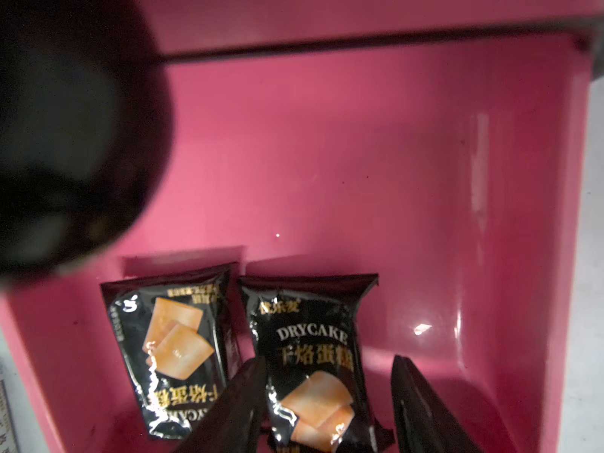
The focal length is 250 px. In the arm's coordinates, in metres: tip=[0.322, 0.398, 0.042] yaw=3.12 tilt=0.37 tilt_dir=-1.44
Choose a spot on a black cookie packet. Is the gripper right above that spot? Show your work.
Black cookie packet: at (168, 312)
Spot straight below the gripper: (332, 369)
Gap right in the image ≈ -0.065 m
Gap up in the image ≈ 0.019 m
Image right, in the arm's axes = (cos(yaw), sin(yaw)) = (cos(3.12), sin(3.12)) = (-1.000, 0.022)
Image up, in the arm's axes = (-sin(yaw), cos(yaw)) = (-0.022, -1.000)
Move = gap right × image right + gap up × image up = -0.065 × (-1.000, 0.022) + 0.019 × (-0.022, -1.000) = (0.065, -0.020) m
New position = tip + move = (0.322, 0.398) + (0.065, -0.020) = (0.387, 0.378) m
Length of the move = √(0.065² + (-0.020)²) = 0.068 m
Lined up (within 0.02 m)? 0.068 ≥ 0.02, so no
